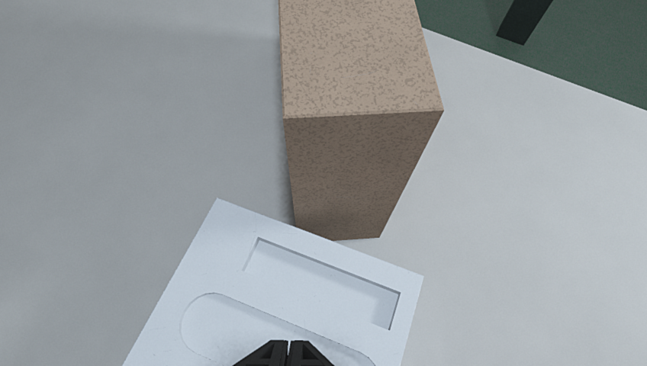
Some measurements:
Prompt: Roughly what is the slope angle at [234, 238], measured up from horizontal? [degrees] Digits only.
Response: 0

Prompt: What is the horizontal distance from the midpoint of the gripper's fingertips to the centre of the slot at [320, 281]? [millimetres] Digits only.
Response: 42

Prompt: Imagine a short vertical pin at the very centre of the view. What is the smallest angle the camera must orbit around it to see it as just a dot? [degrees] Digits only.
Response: 26

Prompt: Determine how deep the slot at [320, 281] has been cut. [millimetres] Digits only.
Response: 7

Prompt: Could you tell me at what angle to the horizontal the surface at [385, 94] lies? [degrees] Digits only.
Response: 0

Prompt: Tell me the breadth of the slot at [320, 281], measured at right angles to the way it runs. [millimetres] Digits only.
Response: 21

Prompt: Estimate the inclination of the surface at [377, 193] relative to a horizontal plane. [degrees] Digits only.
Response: 90

